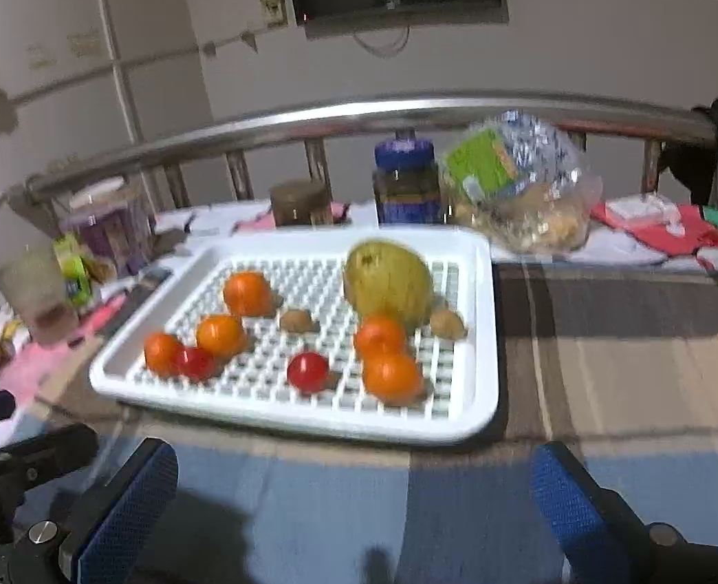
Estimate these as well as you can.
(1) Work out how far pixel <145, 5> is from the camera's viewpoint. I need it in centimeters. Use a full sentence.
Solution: Seen from the camera, pixel <145, 5> lies at a depth of 117.5 centimetres.
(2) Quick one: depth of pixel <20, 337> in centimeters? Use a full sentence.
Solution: Judging by eye, pixel <20, 337> is 42.2 centimetres from the camera.
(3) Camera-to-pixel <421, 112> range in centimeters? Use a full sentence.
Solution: From the viewpoint of this photo, pixel <421, 112> is 57.3 centimetres away.
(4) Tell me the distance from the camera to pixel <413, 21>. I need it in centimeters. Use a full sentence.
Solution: Pixel <413, 21> appears at a camera distance of 134.7 centimetres.
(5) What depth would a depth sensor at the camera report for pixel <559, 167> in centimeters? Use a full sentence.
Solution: The camera is separated from pixel <559, 167> by 40.5 centimetres.
